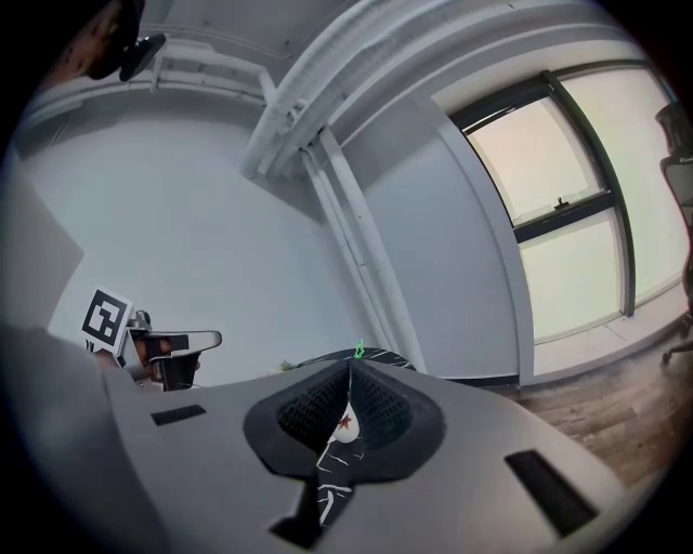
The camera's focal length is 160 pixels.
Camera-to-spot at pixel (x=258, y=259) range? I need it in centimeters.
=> Somewhere near 92.6 cm.
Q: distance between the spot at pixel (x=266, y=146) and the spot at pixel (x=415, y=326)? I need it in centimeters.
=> Just about 158.5 cm.
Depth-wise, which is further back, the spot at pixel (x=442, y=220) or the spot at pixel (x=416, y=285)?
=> The spot at pixel (x=416, y=285) sits farther back.
